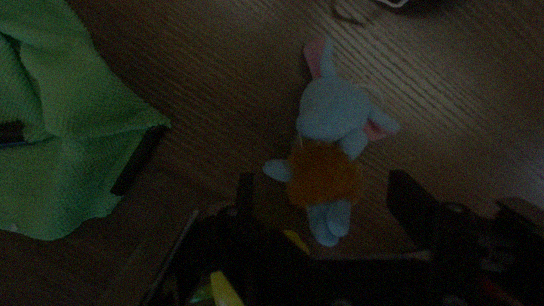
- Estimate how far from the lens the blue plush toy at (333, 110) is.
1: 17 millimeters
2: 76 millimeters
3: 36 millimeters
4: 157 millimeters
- 4
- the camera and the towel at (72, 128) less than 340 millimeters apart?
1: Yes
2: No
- 1
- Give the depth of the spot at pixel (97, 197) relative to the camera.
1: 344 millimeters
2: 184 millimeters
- 2
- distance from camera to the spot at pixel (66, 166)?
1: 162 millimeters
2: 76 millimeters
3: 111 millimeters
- 1
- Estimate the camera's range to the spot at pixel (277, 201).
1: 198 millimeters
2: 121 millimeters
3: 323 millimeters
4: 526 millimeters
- 1
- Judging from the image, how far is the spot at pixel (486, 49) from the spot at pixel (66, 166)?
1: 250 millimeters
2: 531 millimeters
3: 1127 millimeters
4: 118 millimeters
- 1
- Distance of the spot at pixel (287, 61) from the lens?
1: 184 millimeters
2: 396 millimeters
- 1
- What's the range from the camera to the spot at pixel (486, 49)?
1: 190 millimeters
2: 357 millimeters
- 1
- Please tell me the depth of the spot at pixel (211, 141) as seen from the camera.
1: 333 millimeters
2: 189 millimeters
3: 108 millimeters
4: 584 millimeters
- 2
